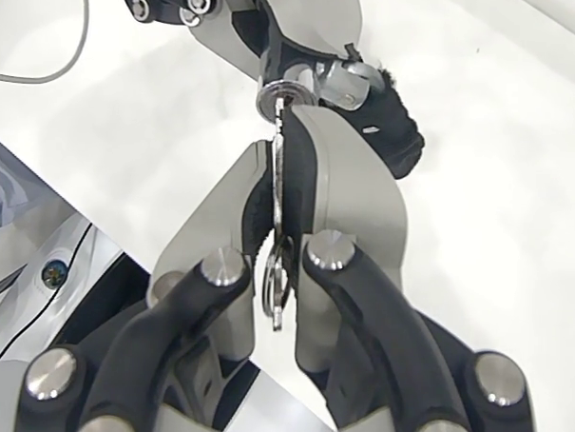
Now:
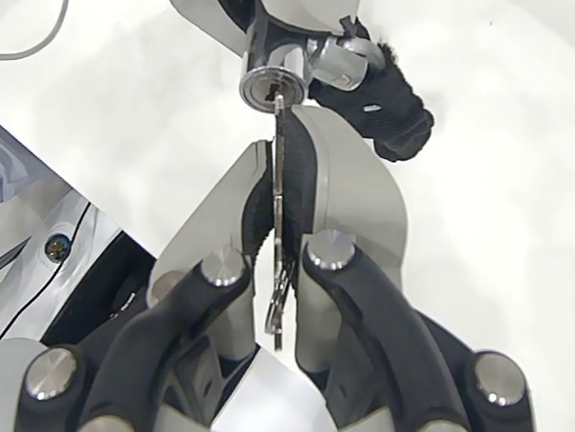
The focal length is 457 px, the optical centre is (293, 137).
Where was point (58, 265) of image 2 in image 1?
[54, 291]
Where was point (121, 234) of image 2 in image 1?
[120, 257]
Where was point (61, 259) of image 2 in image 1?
[57, 285]
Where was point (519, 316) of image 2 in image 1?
[512, 334]
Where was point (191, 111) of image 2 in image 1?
[192, 135]
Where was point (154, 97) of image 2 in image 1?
[157, 121]
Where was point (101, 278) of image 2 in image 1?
[97, 304]
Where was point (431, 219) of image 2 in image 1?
[425, 239]
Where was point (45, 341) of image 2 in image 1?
hidden
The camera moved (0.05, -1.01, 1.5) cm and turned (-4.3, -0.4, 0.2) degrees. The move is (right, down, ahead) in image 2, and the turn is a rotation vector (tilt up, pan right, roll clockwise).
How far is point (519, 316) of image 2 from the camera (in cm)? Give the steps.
Same point in image 1: (512, 334)
Lens distortion: too large to triangulate
Depth: about 34.8 cm
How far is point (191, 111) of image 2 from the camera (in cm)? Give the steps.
Same point in image 1: (192, 135)
Lens distortion: small
With the camera's turn undone = (192, 135) rotated by (4.3, 0.4, -0.2) degrees = (195, 101)
Parallax in y = 101 - 111 = -10 px
Pixels from centre = 101 - 137 = -36 px
Depth = (focal length * move down - pixels from centre * move ahead) / parallax = (457 * (-1.01) - (-36) * 1.5) / (-10) = (-461.57 - (-54)) / (-10) = -407.57 / (-10) = 40.8 cm
